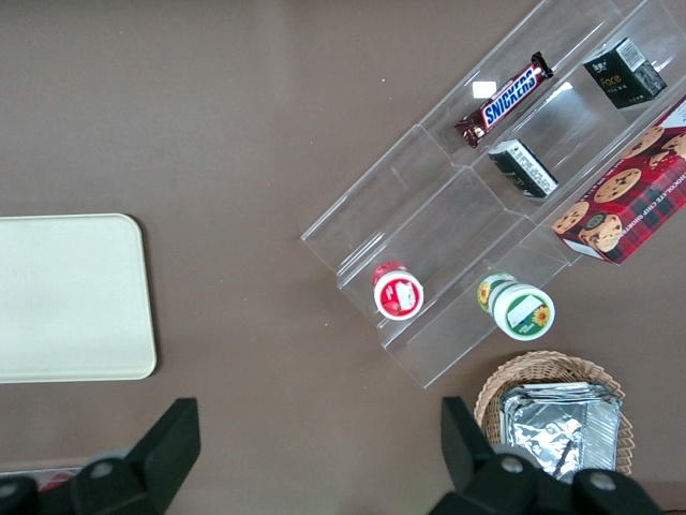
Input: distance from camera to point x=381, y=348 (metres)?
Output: 0.647 m
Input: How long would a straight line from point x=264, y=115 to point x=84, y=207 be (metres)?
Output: 0.295 m
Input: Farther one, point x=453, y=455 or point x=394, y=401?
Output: point x=394, y=401
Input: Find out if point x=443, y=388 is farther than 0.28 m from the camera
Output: yes
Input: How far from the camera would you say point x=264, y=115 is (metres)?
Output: 0.590 m
